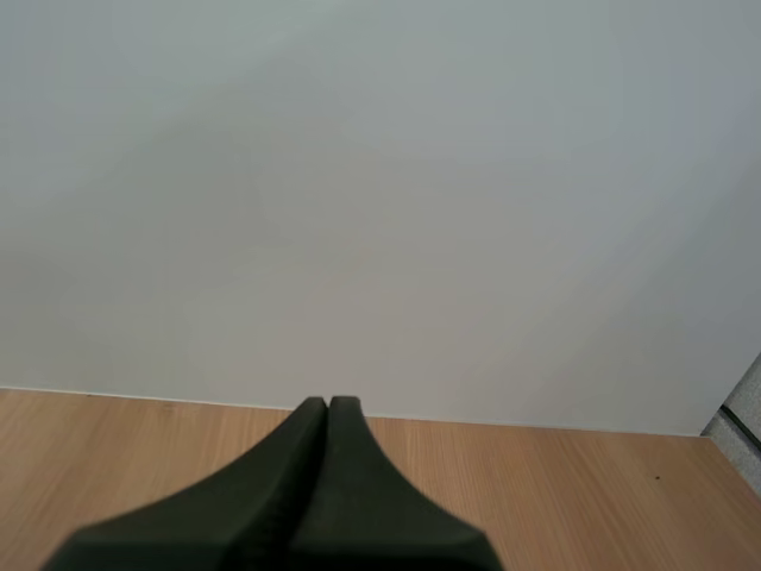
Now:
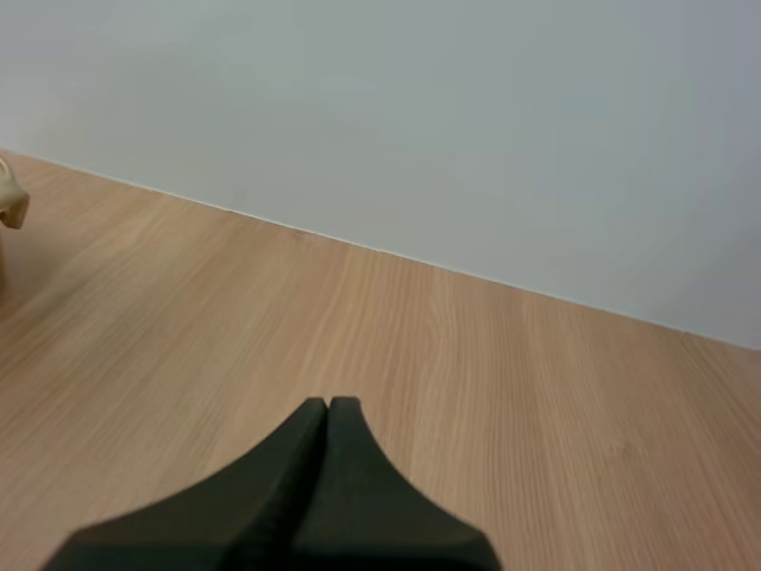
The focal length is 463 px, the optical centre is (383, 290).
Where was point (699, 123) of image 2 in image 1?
[529, 262]
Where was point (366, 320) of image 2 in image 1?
hidden
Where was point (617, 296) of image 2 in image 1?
[494, 406]
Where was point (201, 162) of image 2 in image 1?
[47, 352]
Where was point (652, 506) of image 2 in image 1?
out of view
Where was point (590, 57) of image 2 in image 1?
[417, 222]
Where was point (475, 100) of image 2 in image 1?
[317, 268]
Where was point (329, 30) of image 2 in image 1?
[155, 225]
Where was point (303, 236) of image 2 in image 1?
[174, 406]
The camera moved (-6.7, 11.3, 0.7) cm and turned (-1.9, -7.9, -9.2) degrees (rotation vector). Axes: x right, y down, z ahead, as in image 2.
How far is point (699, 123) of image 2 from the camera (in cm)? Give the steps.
In image 1: (529, 262)
Lens distortion: small
Without the rotation = (529, 262) rotated by (1.9, 7.9, 9.2) degrees = (607, 275)
Disparity in y = 275 − 123 = 152 px
Pixels from centre = 275 − 290 = -15 px
Depth = (focal length × move down − pixels from centre × move ahead) / disparity = (463 × 11.3 − (-15) × 0.7) / 152 = (5231.9 − (-10.5)) / 152 = 5242.4 / 152 = 34.5 cm
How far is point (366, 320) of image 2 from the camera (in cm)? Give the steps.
In image 1: hidden, so can't triangulate
Estimated depth ≈ 35.1 cm
